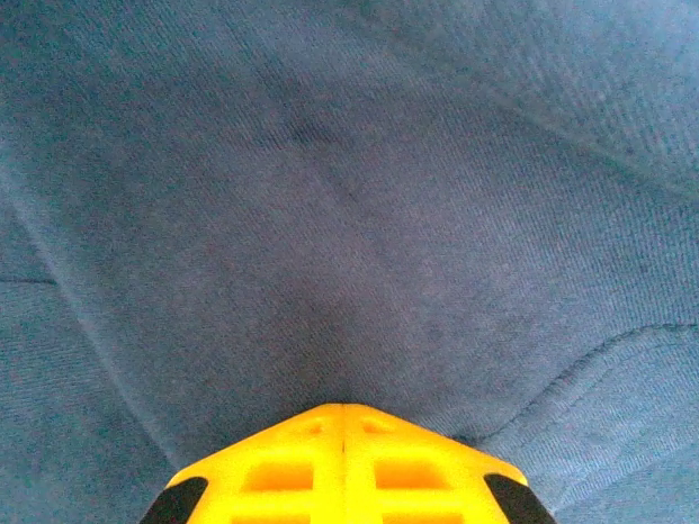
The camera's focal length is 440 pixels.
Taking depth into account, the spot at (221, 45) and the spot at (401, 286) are 2 inches apart.
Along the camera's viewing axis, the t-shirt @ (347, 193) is 3 inches out.
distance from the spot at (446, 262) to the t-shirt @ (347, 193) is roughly 1 inch
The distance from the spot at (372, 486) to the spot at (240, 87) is 3 inches.
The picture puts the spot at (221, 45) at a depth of 3 inches.
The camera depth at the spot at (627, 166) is 3 inches.
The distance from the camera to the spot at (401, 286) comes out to 3 inches.
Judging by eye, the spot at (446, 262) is 3 inches from the camera.
